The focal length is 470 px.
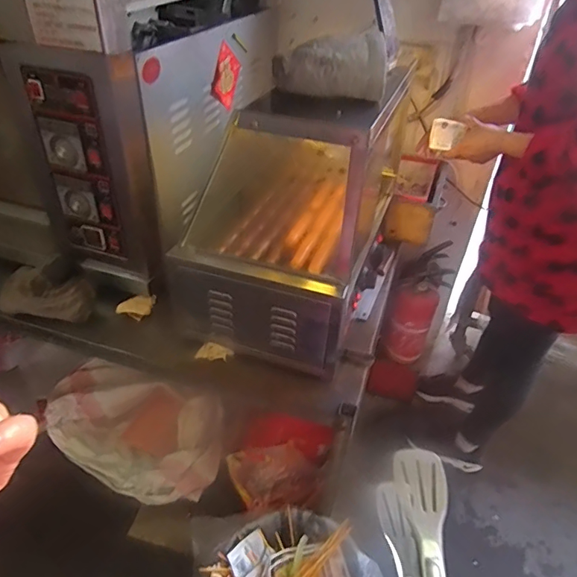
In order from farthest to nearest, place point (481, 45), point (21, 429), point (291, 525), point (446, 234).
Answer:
point (446, 234) → point (481, 45) → point (291, 525) → point (21, 429)

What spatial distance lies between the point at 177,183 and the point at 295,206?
0.897ft

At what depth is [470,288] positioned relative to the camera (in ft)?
5.974

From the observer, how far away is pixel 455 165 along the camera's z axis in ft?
4.807

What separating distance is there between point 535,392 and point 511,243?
951 mm

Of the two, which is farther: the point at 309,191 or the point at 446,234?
the point at 446,234

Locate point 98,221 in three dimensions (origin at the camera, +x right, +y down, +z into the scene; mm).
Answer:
(-392, -139, 960)

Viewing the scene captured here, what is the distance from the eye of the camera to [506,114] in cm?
128.5

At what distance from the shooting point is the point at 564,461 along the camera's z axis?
157.3 centimetres

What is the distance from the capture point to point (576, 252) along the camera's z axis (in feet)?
3.210

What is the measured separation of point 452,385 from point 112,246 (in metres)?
1.298

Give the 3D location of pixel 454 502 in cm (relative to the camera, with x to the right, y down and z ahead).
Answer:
(51.2, 66.0, 144.2)

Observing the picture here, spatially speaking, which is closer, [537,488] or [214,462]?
[214,462]

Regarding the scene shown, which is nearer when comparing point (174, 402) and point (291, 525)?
point (291, 525)

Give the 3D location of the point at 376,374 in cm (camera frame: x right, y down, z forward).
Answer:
(30.6, 30.1, 163.0)

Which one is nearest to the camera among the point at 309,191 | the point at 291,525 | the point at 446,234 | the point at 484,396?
the point at 291,525

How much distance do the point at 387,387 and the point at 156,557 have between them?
884mm

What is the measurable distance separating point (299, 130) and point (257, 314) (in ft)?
1.117

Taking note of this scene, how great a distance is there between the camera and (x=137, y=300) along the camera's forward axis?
1.025 metres

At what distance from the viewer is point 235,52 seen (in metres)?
1.140

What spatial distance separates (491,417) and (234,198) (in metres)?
0.991

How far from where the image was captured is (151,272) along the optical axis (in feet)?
3.373

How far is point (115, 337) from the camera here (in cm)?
101.3
